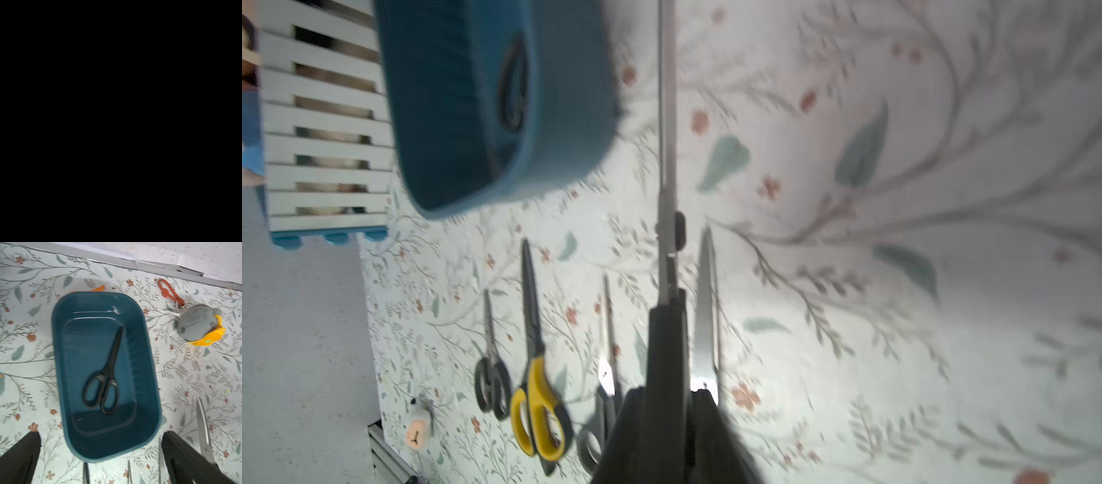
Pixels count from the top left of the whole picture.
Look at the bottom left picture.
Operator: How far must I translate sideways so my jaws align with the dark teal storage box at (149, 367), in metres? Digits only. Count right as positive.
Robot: 0.082
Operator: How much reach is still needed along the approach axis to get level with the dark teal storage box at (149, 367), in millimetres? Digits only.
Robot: 161
